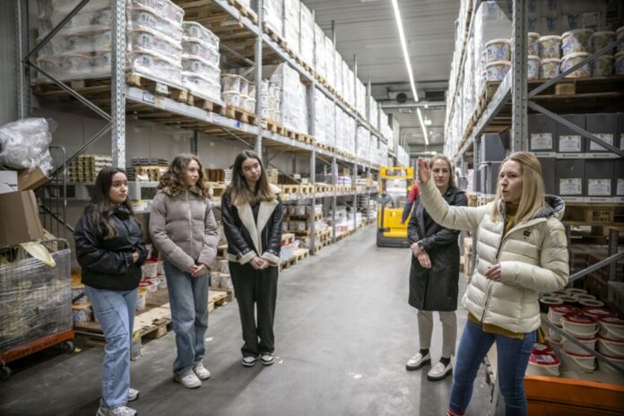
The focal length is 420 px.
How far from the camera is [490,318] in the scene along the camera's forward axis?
233 cm

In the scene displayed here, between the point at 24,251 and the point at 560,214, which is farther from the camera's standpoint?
the point at 24,251

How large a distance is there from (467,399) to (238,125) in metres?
4.61

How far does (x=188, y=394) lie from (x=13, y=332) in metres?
1.59

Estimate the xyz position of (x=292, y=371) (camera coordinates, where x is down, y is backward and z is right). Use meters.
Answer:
(1.45, -3.73, -0.17)

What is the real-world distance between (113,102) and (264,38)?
347 centimetres

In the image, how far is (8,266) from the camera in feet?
11.3

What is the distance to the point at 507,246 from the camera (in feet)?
7.66

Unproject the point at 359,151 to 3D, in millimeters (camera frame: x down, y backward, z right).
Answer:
(-1943, -14547, 1632)

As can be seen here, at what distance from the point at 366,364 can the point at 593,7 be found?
391 cm

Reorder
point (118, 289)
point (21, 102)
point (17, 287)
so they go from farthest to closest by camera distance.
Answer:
point (21, 102), point (17, 287), point (118, 289)

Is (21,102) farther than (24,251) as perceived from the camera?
Yes

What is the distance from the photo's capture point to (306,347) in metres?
4.29

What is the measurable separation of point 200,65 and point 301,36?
386 centimetres

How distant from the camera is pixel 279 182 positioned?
989 centimetres

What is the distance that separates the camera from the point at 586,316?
329cm

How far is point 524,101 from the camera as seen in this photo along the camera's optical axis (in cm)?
307

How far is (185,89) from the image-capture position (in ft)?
15.5

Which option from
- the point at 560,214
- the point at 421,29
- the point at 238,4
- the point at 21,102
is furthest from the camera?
the point at 421,29

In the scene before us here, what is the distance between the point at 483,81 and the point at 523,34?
110 centimetres

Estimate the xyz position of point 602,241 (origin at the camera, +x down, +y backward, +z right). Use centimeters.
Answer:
(49, -616, 426)

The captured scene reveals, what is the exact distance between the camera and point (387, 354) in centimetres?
410

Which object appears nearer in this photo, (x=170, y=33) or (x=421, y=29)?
(x=170, y=33)
